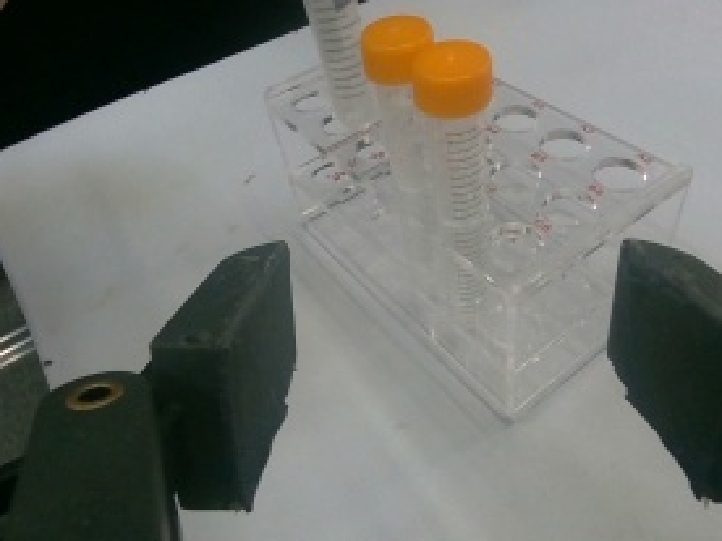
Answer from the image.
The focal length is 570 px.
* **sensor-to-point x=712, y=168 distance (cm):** 27.7
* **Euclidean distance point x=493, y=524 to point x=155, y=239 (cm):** 22.4
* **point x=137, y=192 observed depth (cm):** 34.4
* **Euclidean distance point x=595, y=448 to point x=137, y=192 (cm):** 28.2
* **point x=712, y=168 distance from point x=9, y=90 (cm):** 100.6
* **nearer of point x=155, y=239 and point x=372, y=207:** point x=372, y=207
